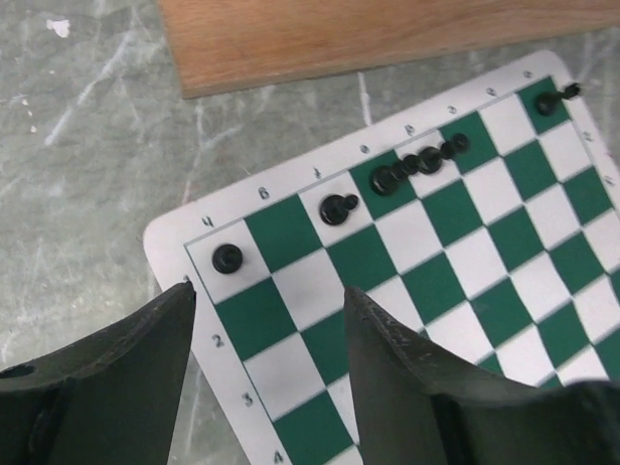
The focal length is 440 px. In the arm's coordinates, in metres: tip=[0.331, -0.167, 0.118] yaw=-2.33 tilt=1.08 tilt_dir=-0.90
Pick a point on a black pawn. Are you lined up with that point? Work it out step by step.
Black pawn: at (226, 259)
Where the gripper would land if lowered straight down: (230, 305)
Offset right in the picture: about -0.004 m
Offset up in the picture: about 0.026 m
Picture right, in the arm's axes = (cos(yaw), sin(yaw)) = (cos(-2.33), sin(-2.33)) = (-0.688, -0.725)
Picture up, in the arm's axes = (-sin(yaw), cos(yaw)) = (0.725, -0.688)
Move = offset right * picture right + offset up * picture up = -0.004 * (-0.688, -0.725) + 0.026 * (0.725, -0.688) = (0.022, -0.015) m
Target = tip + move = (0.331, -0.167) + (0.022, -0.015) = (0.353, -0.182) m
Distance to move = sqrt(0.022^2 + (-0.015)^2) = 0.027 m
Lined up (within 0.02 m)? 0.027 >= 0.02, so no
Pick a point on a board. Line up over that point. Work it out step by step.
Board: at (505, 256)
Where the gripper would land if lowered straight down: (230, 305)
Offset right in the picture: about 0.186 m
Offset up in the picture: about 0.037 m
Picture right, in the arm's axes = (cos(yaw), sin(yaw)) = (cos(-2.33), sin(-2.33)) = (-0.688, -0.725)
Picture up, in the arm's axes = (-sin(yaw), cos(yaw)) = (0.725, -0.688)
Move = offset right * picture right + offset up * picture up = 0.186 * (-0.688, -0.725) + 0.037 * (0.725, -0.688) = (-0.101, -0.160) m
Target = tip + move = (0.331, -0.167) + (-0.101, -0.160) = (0.230, -0.327) m
Distance to move = sqrt((-0.101)^2 + (-0.160)^2) = 0.189 m
Lined up to begin with (within 0.02 m)? 0.189 >= 0.02, so no
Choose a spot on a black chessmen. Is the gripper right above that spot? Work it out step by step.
Black chessmen: at (550, 100)
Where the gripper would land if lowered straight down: (230, 305)
Offset right in the picture: about 0.221 m
Offset up in the picture: about 0.149 m
Picture right, in the arm's axes = (cos(yaw), sin(yaw)) = (cos(-2.33), sin(-2.33)) = (-0.688, -0.725)
Picture up, in the arm's axes = (-sin(yaw), cos(yaw)) = (0.725, -0.688)
Move = offset right * picture right + offset up * picture up = 0.221 * (-0.688, -0.725) + 0.149 * (0.725, -0.688) = (-0.044, -0.263) m
Target = tip + move = (0.331, -0.167) + (-0.044, -0.263) = (0.287, -0.430) m
Distance to move = sqrt((-0.044)^2 + (-0.263)^2) = 0.267 m
Lined up (within 0.02 m)? 0.267 >= 0.02, so no
